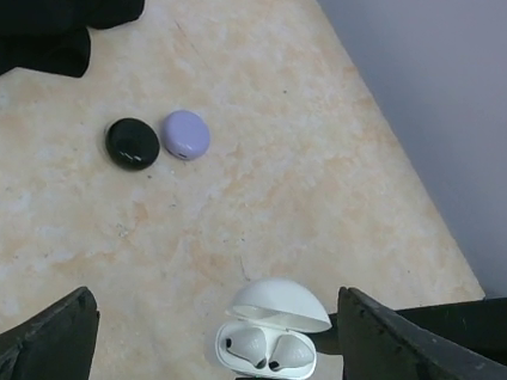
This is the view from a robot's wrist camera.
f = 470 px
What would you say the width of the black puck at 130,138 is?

4.7 cm

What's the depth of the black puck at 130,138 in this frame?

41.0 cm

